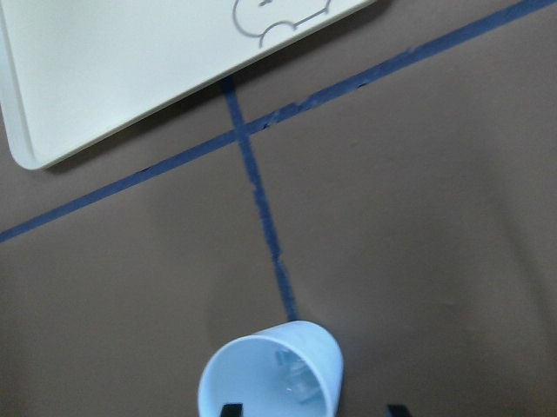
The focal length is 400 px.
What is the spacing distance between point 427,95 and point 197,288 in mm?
225

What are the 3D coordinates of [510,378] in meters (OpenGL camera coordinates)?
(0.144, -0.107, -0.249)

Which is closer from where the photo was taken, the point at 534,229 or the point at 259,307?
the point at 534,229

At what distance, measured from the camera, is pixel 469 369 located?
0.257 metres

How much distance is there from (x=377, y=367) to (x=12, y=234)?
1.201ft

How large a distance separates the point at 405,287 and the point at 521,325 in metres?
0.072

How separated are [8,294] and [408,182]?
0.395 metres

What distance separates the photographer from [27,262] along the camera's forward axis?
1.289 ft

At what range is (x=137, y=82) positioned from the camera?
0.351 meters

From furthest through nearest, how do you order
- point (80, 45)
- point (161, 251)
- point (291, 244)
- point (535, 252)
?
point (80, 45), point (161, 251), point (291, 244), point (535, 252)

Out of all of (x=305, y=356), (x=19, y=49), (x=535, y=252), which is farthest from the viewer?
(x=19, y=49)

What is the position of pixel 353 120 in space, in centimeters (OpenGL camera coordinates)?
(5.3, 6.2, -28.7)

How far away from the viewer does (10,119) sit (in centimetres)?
39.7

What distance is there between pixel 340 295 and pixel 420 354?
64 mm

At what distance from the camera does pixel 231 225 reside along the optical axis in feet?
1.044

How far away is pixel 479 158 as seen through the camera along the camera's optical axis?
10.21 inches

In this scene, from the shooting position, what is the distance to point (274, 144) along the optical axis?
12.11 inches

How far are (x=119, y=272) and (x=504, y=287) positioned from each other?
300mm

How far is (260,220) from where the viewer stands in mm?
310

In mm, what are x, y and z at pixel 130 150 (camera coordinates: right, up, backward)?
(-131, 50, -354)

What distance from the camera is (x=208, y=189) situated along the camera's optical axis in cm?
32.6

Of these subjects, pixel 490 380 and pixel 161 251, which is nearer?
pixel 490 380
